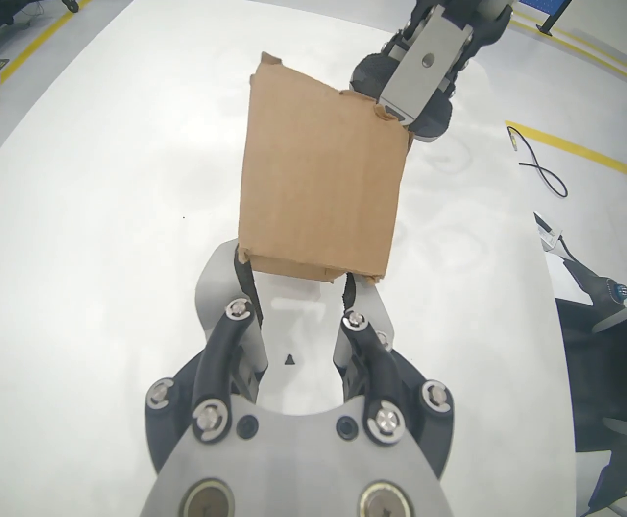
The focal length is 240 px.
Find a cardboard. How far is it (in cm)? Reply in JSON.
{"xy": [325, 153], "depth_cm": 9.0}
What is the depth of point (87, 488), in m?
0.130
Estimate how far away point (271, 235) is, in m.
0.092
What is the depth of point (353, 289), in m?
0.105
